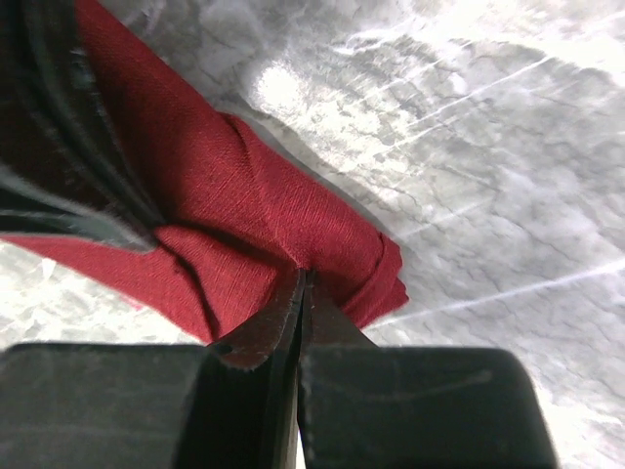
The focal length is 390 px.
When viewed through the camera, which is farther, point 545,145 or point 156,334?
point 156,334

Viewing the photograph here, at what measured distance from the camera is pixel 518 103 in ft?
0.398

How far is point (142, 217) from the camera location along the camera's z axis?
5.67 inches

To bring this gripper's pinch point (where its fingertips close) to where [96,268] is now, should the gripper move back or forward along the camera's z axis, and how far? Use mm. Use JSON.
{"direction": "forward", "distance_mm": 31}

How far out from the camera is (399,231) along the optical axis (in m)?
0.152

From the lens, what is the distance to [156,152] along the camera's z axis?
14.8 centimetres

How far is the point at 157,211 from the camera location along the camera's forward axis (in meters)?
0.154

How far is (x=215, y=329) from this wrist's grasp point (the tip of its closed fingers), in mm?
54

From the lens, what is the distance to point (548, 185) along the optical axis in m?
0.131

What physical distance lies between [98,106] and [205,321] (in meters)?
0.096

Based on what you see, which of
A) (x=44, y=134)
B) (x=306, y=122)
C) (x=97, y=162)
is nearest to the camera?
(x=44, y=134)

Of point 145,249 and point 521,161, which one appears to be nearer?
point 521,161

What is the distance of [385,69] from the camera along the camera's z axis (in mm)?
126

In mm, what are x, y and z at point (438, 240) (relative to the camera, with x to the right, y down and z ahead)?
(47, 3, 151)

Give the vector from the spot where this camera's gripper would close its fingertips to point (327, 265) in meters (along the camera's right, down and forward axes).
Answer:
(0.008, -0.006, -0.005)

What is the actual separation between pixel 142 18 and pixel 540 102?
5.46 inches

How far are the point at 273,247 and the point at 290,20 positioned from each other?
8.1cm

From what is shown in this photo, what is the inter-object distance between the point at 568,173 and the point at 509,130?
0.025 meters

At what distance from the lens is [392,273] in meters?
0.152

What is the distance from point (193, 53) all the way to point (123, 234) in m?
0.071

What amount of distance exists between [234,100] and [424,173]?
0.075 meters

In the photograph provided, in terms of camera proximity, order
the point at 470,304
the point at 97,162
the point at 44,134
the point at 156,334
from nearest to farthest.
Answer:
the point at 44,134, the point at 97,162, the point at 470,304, the point at 156,334

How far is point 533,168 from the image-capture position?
130mm

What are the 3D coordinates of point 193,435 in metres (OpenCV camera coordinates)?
(-0.011, 0.018, 0.033)

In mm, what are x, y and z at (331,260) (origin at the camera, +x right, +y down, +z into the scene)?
(4, 10, 144)

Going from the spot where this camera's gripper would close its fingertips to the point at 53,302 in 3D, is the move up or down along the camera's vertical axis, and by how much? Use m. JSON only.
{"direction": "down", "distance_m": 0.024}
